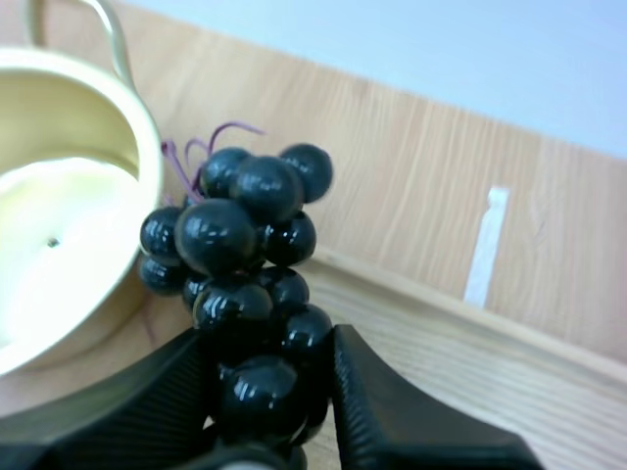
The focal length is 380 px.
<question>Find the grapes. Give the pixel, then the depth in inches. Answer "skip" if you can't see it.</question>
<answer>(244, 294), 4 in</answer>
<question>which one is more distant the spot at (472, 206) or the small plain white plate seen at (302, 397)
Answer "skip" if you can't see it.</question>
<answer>skip</answer>
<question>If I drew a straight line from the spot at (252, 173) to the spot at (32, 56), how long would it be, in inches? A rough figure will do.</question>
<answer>Around 6 in.</answer>
